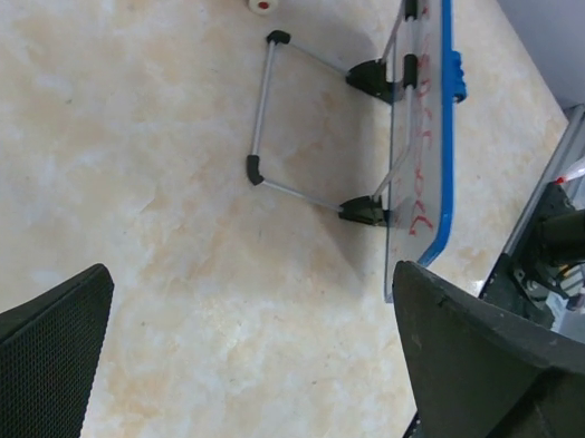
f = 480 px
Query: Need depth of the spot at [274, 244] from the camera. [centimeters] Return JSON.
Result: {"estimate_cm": 40.8}
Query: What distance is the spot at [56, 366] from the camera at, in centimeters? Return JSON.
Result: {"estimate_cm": 10.1}
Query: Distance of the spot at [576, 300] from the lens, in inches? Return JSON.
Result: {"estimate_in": 26.5}
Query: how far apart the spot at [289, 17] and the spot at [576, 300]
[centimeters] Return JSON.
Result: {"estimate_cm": 52.8}
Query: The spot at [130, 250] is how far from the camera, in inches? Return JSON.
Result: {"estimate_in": 13.1}
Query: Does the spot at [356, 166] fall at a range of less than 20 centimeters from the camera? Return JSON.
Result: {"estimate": false}
